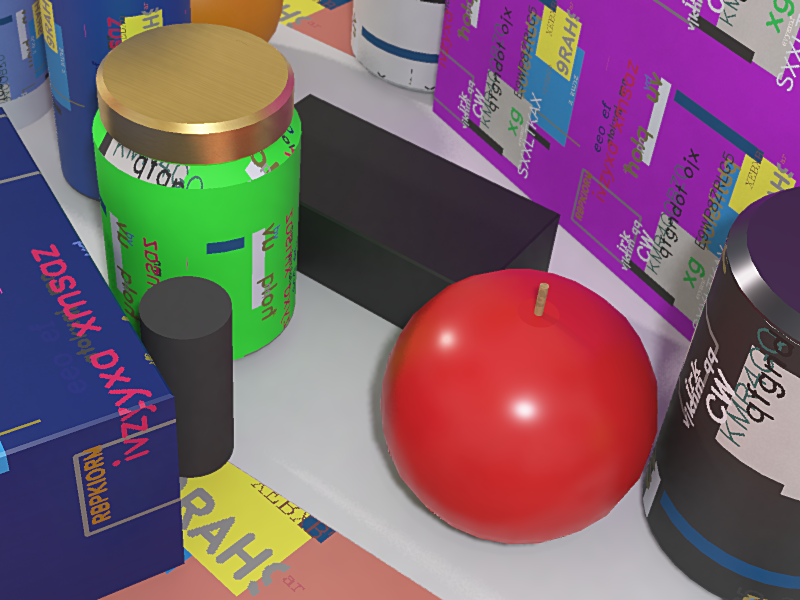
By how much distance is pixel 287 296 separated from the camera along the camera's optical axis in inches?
16.45

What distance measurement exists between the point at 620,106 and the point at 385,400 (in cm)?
15.1

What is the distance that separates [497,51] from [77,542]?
260 mm

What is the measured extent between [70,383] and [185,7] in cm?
17.9

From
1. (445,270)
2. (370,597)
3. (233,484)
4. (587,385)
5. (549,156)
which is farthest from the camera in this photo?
(549,156)

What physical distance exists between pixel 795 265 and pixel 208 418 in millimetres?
174

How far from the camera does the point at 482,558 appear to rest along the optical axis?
370mm

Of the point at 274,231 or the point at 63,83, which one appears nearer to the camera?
the point at 274,231

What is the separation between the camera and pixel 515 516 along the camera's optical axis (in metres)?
0.337

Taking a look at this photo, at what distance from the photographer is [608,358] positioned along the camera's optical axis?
33.7cm

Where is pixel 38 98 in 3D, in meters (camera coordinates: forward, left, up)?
(0.508, 0.150, 0.084)

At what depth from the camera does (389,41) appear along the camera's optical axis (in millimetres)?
537

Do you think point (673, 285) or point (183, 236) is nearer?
point (183, 236)

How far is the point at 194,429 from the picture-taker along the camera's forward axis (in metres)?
0.368

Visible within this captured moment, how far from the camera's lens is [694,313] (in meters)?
0.439

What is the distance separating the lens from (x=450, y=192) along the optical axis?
446 mm

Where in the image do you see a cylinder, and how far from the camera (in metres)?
[194, 366], 0.350 metres

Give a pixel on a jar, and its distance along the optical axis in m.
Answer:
(201,171), 0.361 m

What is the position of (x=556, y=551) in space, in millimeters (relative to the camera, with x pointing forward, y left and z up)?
(375, -48, -77)
